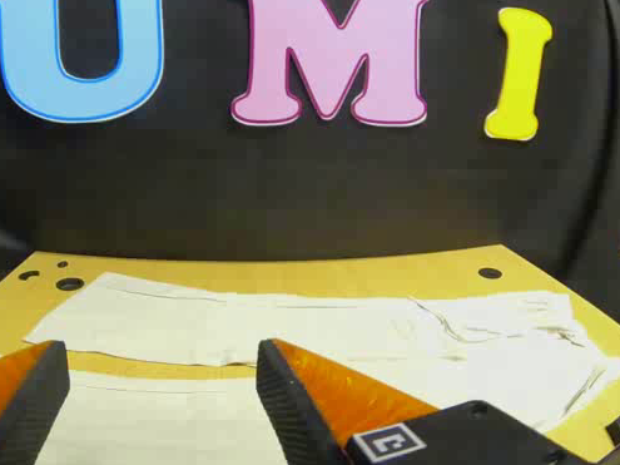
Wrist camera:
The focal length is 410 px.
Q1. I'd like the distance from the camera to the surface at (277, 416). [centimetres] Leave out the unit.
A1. 13.5

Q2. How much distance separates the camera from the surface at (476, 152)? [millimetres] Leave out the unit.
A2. 771

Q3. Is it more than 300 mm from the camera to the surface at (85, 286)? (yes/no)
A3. Yes

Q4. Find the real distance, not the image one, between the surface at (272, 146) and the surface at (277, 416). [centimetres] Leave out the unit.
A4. 59.3

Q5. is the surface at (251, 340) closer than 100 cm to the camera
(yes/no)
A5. Yes

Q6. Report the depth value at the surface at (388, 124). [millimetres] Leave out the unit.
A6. 691

